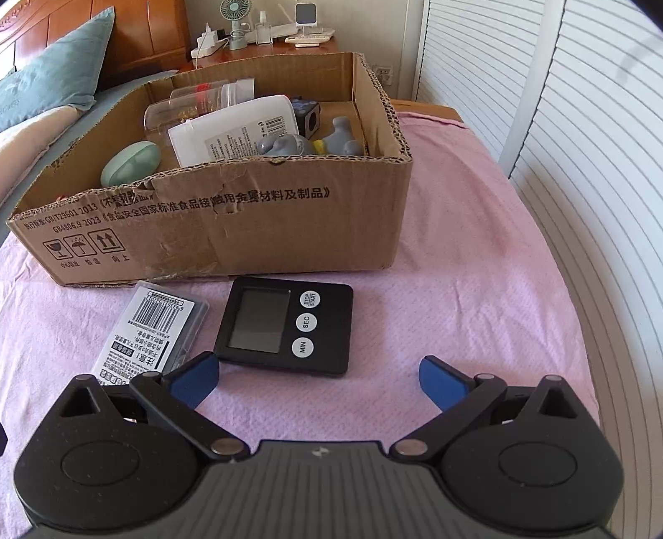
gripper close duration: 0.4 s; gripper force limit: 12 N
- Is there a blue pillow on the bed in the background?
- Yes, there is.
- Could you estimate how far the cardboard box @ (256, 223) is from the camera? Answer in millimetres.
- About 142 millimeters.
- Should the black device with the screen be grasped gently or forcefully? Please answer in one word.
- Gently
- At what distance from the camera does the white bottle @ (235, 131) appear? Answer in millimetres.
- About 175 millimeters.
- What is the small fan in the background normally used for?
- Circulating air for cooling
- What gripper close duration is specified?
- The specified gripper close duration is 0.4 s.
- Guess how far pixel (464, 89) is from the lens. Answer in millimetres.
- About 693 millimeters.
